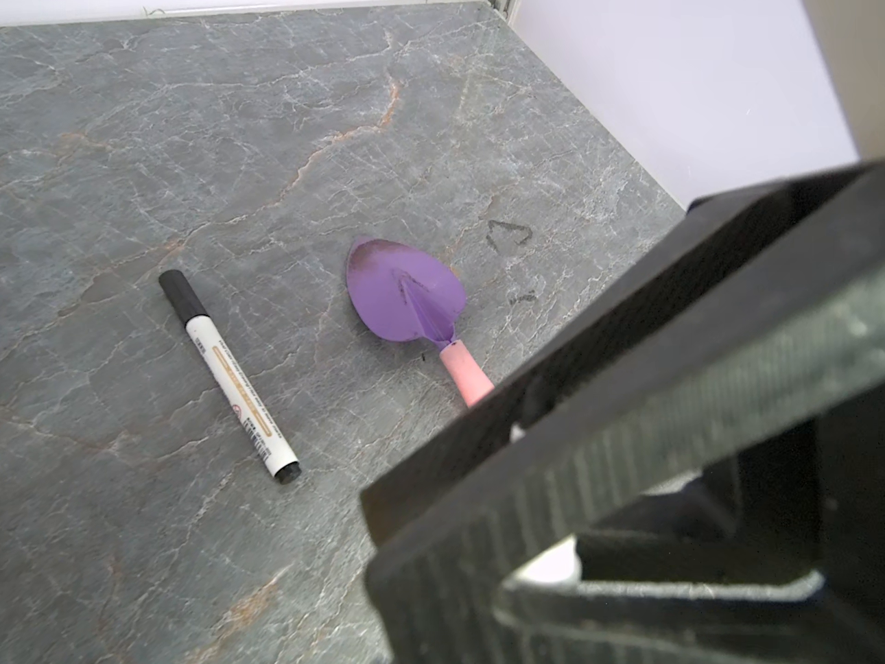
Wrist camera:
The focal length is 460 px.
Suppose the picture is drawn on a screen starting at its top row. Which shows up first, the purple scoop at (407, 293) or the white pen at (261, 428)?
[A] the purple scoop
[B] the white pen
A
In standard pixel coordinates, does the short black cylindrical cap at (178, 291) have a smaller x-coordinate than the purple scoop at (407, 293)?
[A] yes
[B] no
A
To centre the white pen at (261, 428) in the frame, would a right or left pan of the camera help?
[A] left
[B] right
A
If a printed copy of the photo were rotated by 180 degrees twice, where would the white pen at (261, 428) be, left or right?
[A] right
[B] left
B
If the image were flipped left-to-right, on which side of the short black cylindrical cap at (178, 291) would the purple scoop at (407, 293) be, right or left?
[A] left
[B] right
A
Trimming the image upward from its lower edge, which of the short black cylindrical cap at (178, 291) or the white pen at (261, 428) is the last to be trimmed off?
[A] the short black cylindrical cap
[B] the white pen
A
